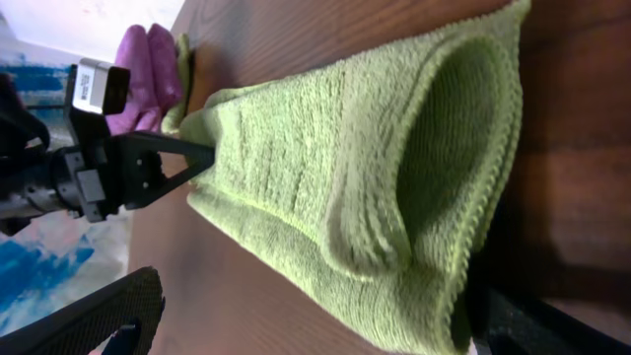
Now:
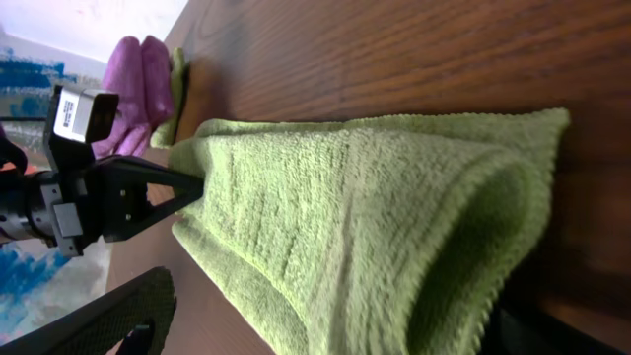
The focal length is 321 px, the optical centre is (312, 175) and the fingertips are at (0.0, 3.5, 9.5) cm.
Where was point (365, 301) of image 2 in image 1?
[361, 179]
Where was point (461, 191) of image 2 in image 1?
[433, 64]
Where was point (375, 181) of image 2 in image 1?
[365, 87]
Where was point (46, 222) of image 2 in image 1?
[72, 193]
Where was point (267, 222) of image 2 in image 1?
[276, 166]
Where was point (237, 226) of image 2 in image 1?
[248, 179]
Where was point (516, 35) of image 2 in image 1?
out of view
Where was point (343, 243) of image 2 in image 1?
[343, 153]
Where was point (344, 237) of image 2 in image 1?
[344, 148]
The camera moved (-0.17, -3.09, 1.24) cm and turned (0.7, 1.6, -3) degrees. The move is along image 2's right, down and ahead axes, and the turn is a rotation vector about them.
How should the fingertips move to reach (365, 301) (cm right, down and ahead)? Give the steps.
Same point in image 1: (361, 179)
Lens distortion: small
Corrected for the turn = (361, 179) rotated by (-0.7, -1.6, 3) degrees = (352, 185)
Shift in y = 185 - 301 = -116 px
Pixels from centre = 185 - 175 = 10 px
Depth = (focal length × move down - pixels from centre × move ahead) / shift = (321 × (-3.09) - 10 × 1.24) / (-116) = (-991.89 - 12.4) / (-116) = -1004.29 / (-116) = 8.7 cm
Right of the camera = (x - centre x) × depth / focal length = (365 - 312) × 8.7 / 321 = 1.4 cm
Down from the camera = (y - centre y) × depth / focal length = (301 - 175) × 8.7 / 321 = 3.4 cm
Offset = (right, down, depth) - fingertips = (1.4, 3.4, 8.7) - (0.0, 3.5, 9.5) = (1.4, -0.1, -0.8) cm
Would closing now pinch that exact spot? yes
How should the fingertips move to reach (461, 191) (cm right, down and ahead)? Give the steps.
Same point in image 1: (433, 64)
Lens distortion: small
Corrected for the turn = (433, 64) rotated by (-0.7, -1.6, 3) degrees = (428, 76)
Shift in y = 76 - 191 = -115 px
Pixels from centre = 76 - 175 = -99 px
Depth = (focal length × move down - pixels from centre × move ahead) / shift = (321 × (-3.09) - (-99) × 1.24) / (-115) = (-991.89 - (-122.76)) / (-115) = -869.13 / (-115) = 7.6 cm
Right of the camera = (x - centre x) × depth / focal length = (461 - 312) × 7.6 / 321 = 3.5 cm
Down from the camera = (y - centre y) × depth / focal length = (191 - 175) × 7.6 / 321 = 0.4 cm
Offset = (right, down, depth) - fingertips = (3.5, 0.4, 7.6) - (0.0, 3.5, 9.5) = (3.5, -3.1, -1.9) cm
Would closing now pinch that exact spot? no
